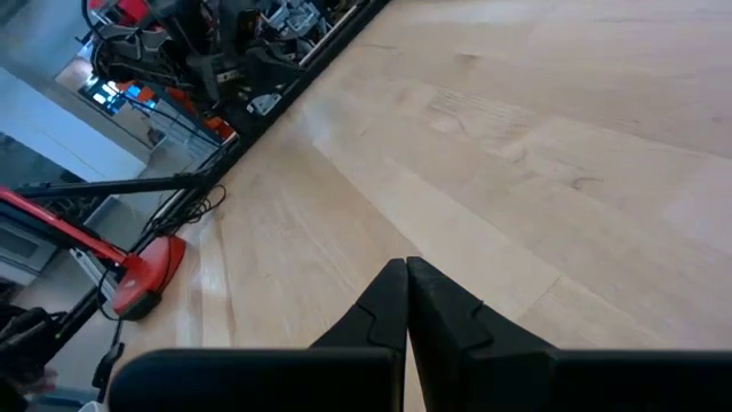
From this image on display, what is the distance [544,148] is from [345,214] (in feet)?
0.468

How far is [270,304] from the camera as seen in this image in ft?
0.910

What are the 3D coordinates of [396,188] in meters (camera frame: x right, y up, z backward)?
(0.021, 0.014, -0.263)

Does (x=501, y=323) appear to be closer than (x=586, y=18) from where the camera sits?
Yes

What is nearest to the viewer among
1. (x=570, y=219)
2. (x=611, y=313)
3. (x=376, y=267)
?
(x=611, y=313)

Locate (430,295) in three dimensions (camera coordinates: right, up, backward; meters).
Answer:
(0.013, -0.018, -0.078)

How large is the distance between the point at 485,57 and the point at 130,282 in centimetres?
46.6

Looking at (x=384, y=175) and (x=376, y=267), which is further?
(x=384, y=175)

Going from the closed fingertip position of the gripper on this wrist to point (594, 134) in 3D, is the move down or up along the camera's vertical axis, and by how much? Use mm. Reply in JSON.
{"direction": "up", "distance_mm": 58}

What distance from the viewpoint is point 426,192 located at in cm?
24.3

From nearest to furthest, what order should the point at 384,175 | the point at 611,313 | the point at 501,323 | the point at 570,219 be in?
the point at 501,323 < the point at 611,313 < the point at 570,219 < the point at 384,175

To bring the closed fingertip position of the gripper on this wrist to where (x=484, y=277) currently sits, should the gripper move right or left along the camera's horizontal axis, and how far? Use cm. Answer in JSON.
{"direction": "right", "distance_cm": 4.9}

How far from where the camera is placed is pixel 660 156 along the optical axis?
17.0cm

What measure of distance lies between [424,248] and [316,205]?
0.399 feet

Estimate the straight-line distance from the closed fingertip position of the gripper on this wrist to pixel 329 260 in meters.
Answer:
0.160

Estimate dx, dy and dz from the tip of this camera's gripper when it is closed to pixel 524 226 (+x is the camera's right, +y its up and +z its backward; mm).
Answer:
(71, 9, -82)

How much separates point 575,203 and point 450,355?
0.149 meters

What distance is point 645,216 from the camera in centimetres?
16.0

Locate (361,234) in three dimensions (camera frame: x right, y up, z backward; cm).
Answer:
(-0.4, -1.8, -25.8)

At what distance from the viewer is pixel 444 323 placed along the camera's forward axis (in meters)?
0.067

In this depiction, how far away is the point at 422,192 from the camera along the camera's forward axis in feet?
0.805

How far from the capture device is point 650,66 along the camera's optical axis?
197mm

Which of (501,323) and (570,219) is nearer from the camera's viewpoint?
(501,323)

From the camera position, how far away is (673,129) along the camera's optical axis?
172 millimetres

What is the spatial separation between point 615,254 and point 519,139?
9.0 centimetres

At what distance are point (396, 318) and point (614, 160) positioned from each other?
0.169 meters

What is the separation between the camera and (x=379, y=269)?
0.764 feet
